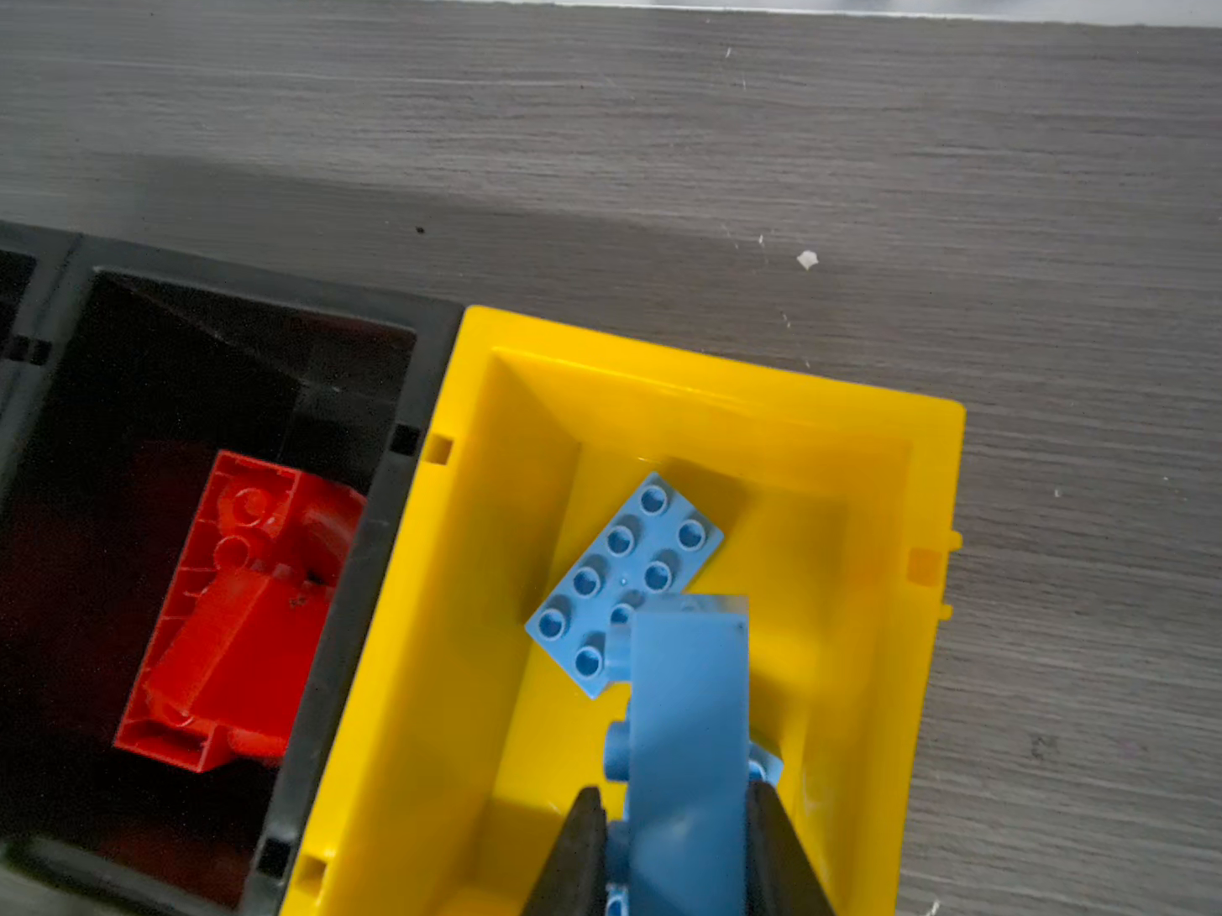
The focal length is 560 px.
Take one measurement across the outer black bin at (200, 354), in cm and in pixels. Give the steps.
Actual size ≈ 17.3 cm
Opposite edges: (59, 882), (251, 270)
Size in the image = √((251 - 59)² + (882 - 270)²) = 641 px
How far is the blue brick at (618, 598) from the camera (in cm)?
16.7
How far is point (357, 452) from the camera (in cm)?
22.0
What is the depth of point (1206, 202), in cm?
20.8
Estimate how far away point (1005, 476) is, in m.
0.196
